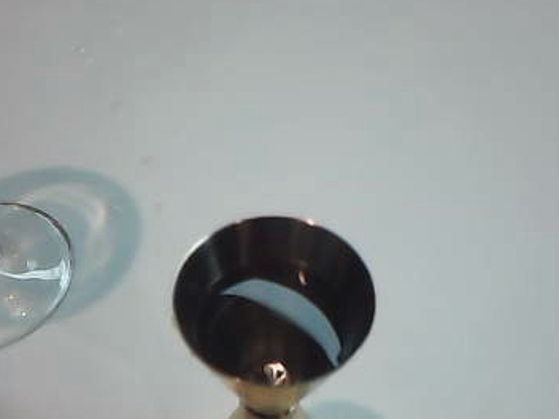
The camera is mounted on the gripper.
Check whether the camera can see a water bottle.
No.

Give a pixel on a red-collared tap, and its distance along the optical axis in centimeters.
I'd need a view that shows the red-collared tap, and this one doesn't.

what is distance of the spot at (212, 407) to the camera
The depth is 27.1 centimeters.

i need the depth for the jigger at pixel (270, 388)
Depth: 15.1 centimeters.

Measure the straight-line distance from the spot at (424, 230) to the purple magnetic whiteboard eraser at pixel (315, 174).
This photo doesn't show any purple magnetic whiteboard eraser.

